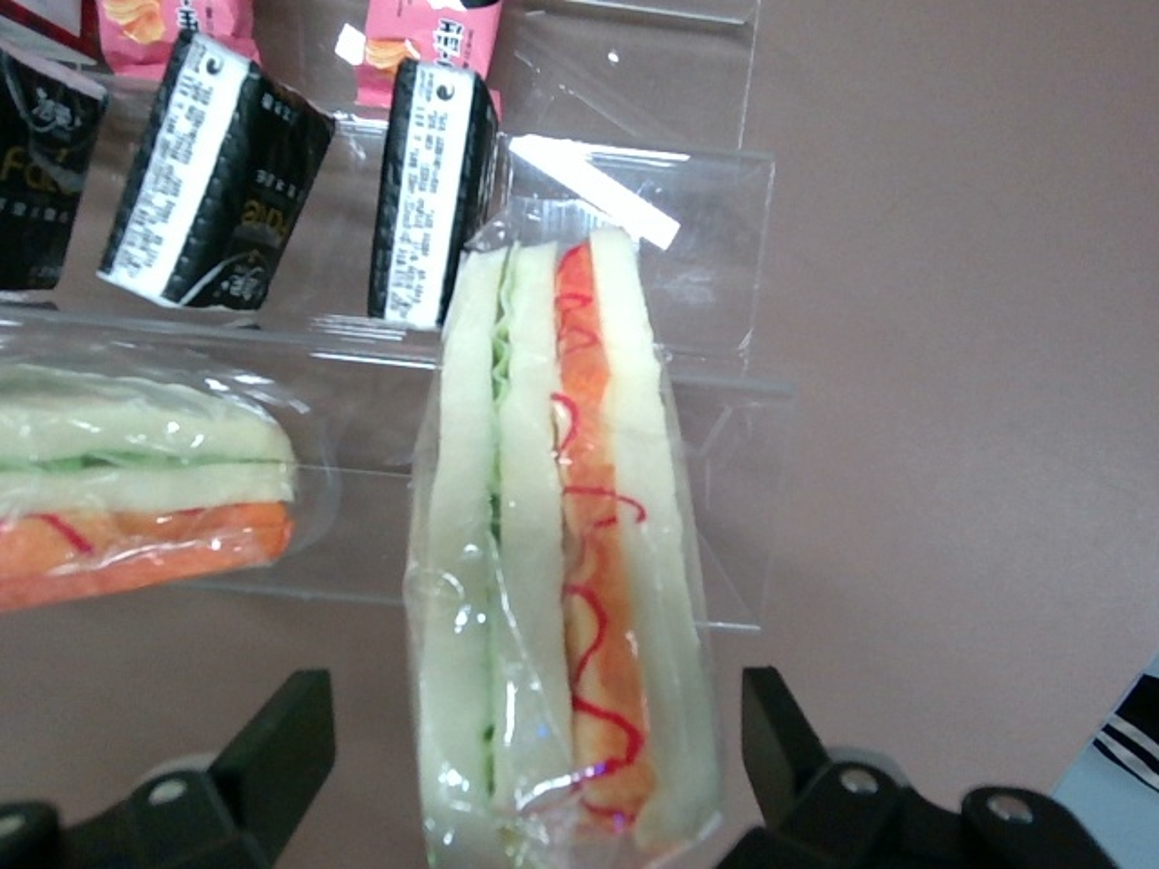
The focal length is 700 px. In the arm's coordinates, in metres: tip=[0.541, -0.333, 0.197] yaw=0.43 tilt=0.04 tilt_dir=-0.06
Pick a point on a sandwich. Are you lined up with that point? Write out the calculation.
Sandwich: pixel (553, 598)
Spot straight below the gripper: (543, 675)
Gap right in the image ~ 0.004 m
Gap up in the image ~ 0.027 m
Image right, in the arm's axes = (cos(yaw), sin(yaw)) = (cos(0.43), sin(0.43)) = (0.909, 0.417)
Image up, in the arm's axes = (-sin(yaw), cos(yaw)) = (-0.417, 0.909)
Move = gap right * image right + gap up * image up = 0.004 * (0.909, 0.417) + 0.027 * (-0.417, 0.909) = (-0.008, 0.026) m
Target = tip + move = (0.541, -0.333) + (-0.008, 0.026) = (0.533, -0.307) m
Length of the move = sqrt((-0.008)**2 + 0.026**2) = 0.027 m
Lined up (within 0.02 m)? 0.027 >= 0.02, so no
